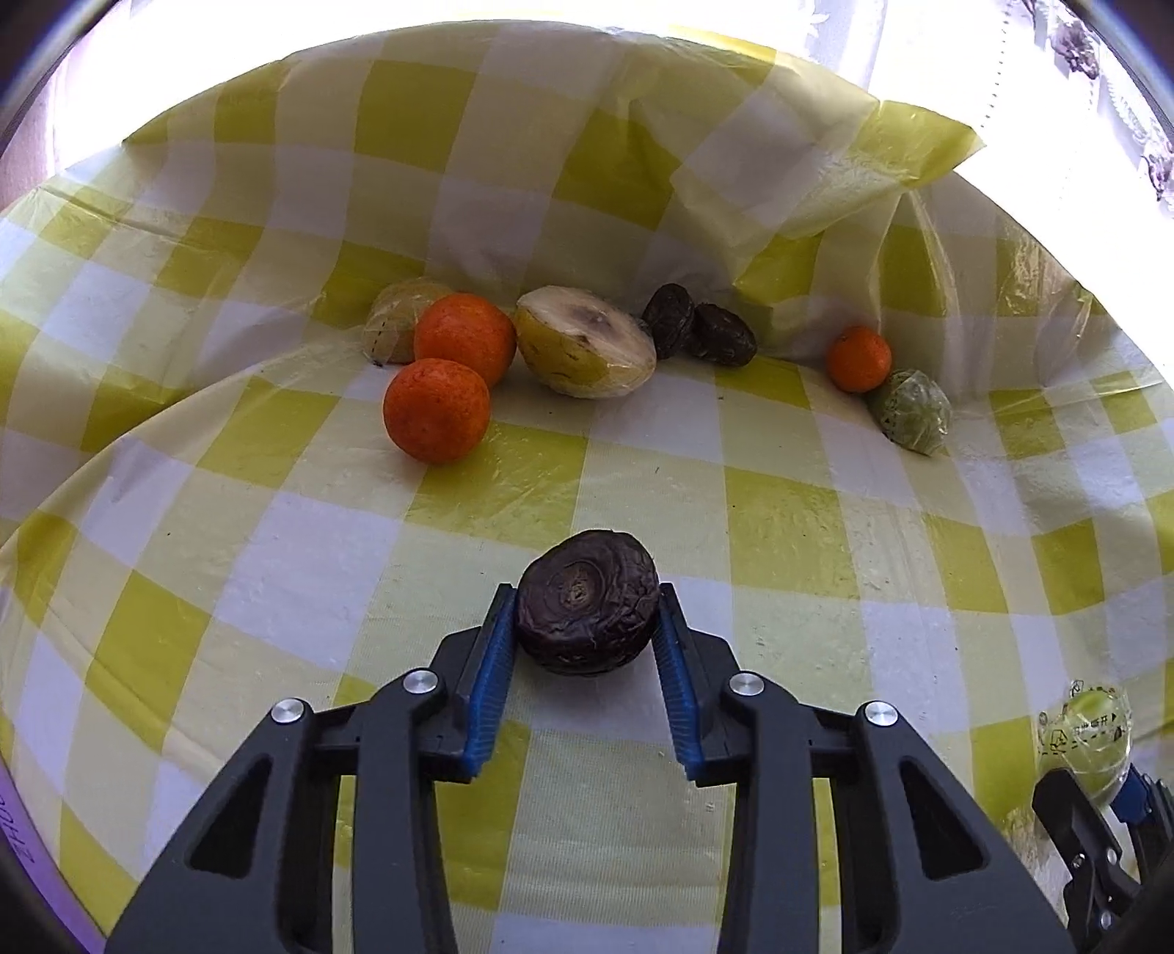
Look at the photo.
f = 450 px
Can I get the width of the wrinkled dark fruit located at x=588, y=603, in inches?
1.4 inches.

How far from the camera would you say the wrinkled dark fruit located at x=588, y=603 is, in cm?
11.0 centimeters.

